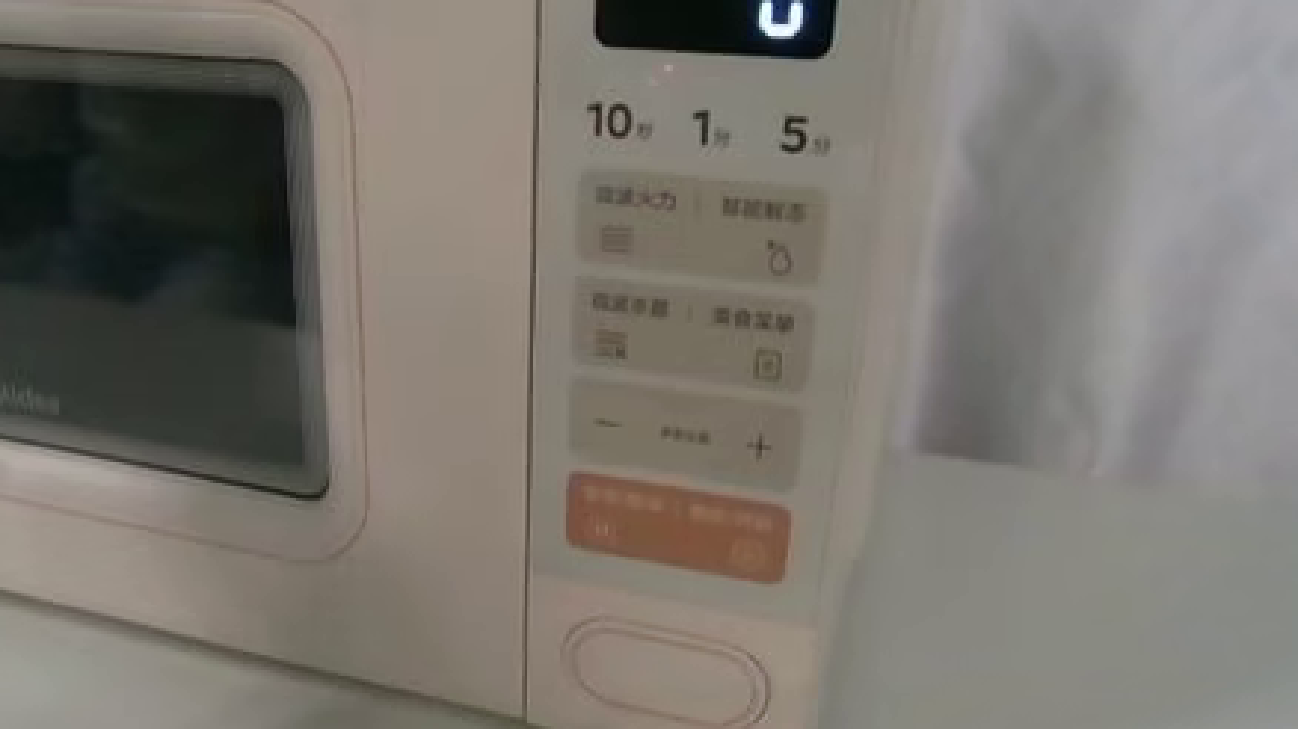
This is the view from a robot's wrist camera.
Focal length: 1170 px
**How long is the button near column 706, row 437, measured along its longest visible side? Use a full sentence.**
The actual length of the button near column 706, row 437 is close to 2 inches.

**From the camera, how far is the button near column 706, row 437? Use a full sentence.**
From where the picture was taken, the button near column 706, row 437 is about 12 inches away.

